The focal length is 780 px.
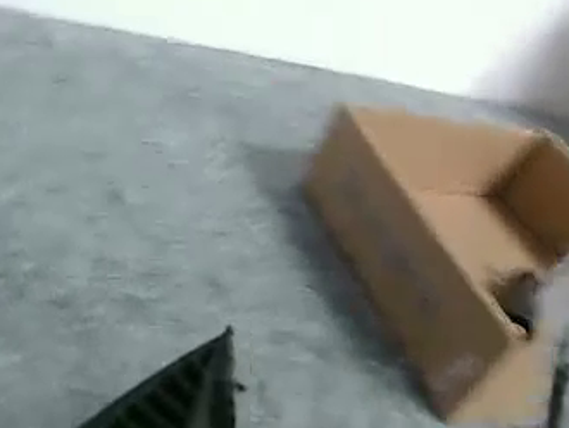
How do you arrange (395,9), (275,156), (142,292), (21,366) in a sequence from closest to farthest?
(21,366) < (142,292) < (275,156) < (395,9)

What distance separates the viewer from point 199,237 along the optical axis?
0.34 m

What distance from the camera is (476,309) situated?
11.34 inches

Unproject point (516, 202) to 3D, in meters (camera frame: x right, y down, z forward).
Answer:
(0.138, -0.007, 0.464)

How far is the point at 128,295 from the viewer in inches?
11.46

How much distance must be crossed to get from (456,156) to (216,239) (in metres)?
0.16

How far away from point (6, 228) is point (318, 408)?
0.14 m

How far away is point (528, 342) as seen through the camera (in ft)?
0.90

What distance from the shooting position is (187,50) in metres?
0.48

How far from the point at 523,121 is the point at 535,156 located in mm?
164

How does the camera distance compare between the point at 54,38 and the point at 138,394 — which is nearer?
the point at 138,394

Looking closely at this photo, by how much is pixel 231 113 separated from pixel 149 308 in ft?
0.57

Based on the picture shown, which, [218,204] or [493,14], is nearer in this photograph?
[218,204]

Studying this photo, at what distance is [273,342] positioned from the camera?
11.83 inches

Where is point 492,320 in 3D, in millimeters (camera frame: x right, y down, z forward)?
(75, 39, 281)

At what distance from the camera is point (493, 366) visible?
0.920ft

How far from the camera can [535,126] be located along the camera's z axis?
0.61 meters

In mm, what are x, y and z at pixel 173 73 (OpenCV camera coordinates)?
(-64, -80, 446)

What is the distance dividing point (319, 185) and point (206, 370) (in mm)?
266

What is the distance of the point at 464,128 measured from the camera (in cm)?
42.3

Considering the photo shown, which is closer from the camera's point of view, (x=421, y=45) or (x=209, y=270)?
(x=209, y=270)

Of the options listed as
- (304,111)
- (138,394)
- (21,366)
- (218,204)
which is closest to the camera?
(138,394)

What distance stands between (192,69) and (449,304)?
23.1cm
